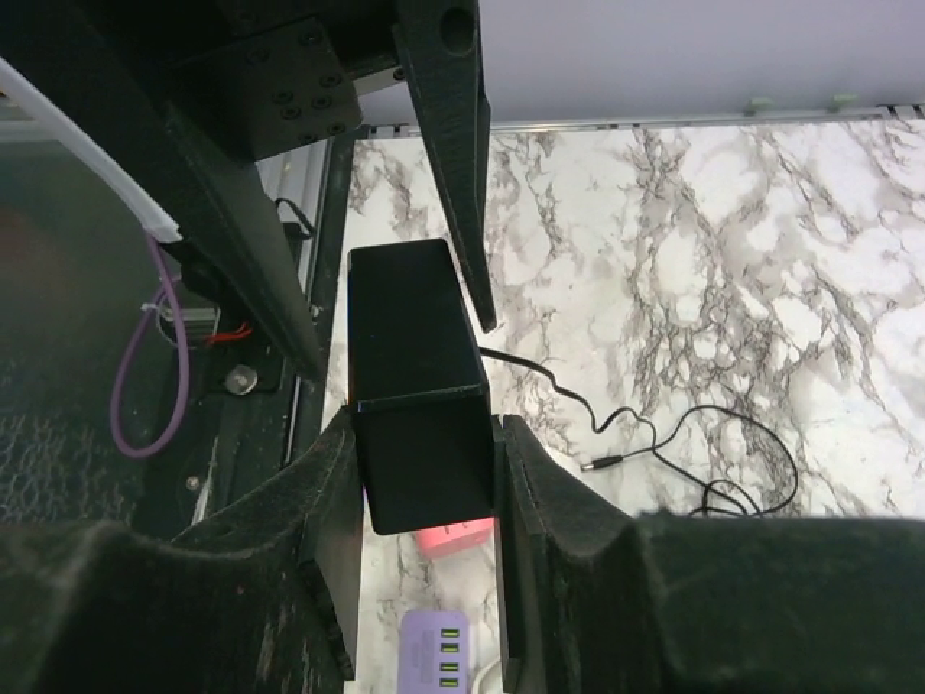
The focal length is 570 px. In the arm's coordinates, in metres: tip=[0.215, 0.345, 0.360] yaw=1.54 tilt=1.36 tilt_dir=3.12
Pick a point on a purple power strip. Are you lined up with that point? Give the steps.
Purple power strip: pixel (435, 636)
Going straight down, the gripper lands at: (444, 425)
Gap right in the image ≈ -0.027 m
Gap up in the image ≈ -0.043 m
Image right, in the arm's axes = (cos(yaw), sin(yaw)) = (cos(1.54), sin(1.54)) = (0.031, 1.000)
Image up, in the arm's axes = (-sin(yaw), cos(yaw)) = (-1.000, 0.031)
Move = gap right × image right + gap up × image up = -0.027 × (0.031, 1.000) + (-0.043) × (-1.000, 0.031) = (0.042, -0.028) m
Goal = tip + move = (0.215, 0.345) + (0.042, -0.028) = (0.257, 0.317) m
Distance to move = √(0.042² + (-0.028)²) = 0.050 m
Lined up (within 0.02 m)? 0.050 ≥ 0.02, so no
